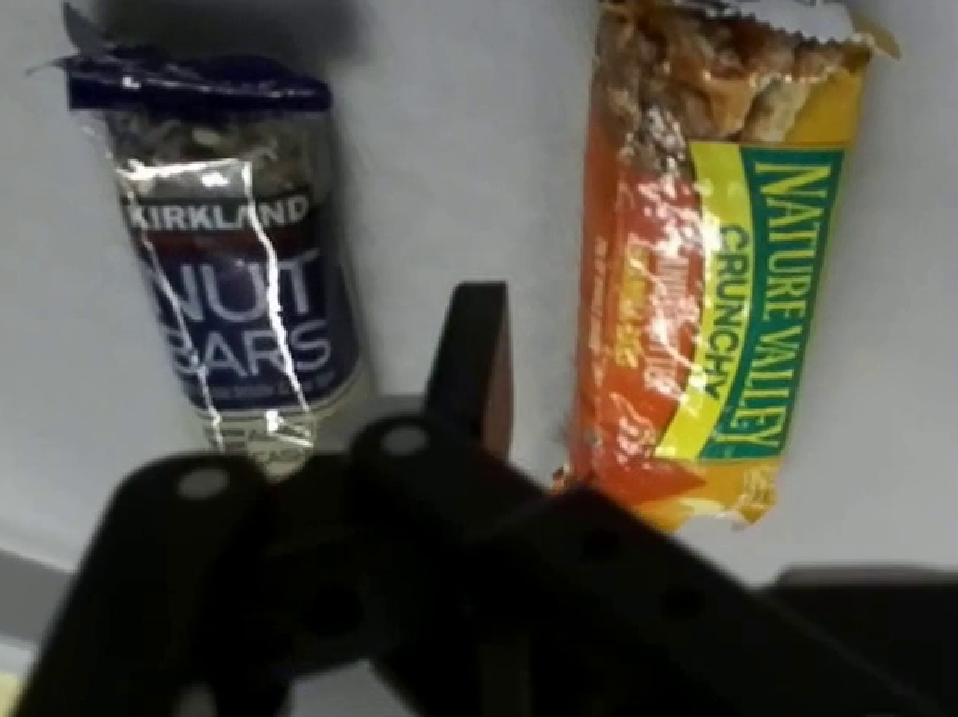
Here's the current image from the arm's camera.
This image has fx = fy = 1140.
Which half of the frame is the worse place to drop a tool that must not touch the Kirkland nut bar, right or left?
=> left
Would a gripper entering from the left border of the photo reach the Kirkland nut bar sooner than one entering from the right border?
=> yes
